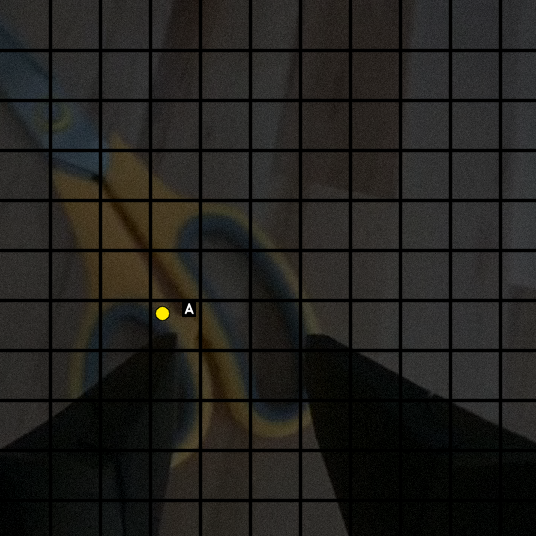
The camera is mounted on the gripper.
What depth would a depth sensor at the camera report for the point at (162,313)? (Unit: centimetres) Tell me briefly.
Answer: Looking through the camera, the point at (162,313) is about 13.6 centimetres away.
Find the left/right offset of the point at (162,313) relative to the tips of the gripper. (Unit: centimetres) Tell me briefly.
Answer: The left/right gap between the gripper fingers and the point at (162,313) measures 2.2 centimetres left.
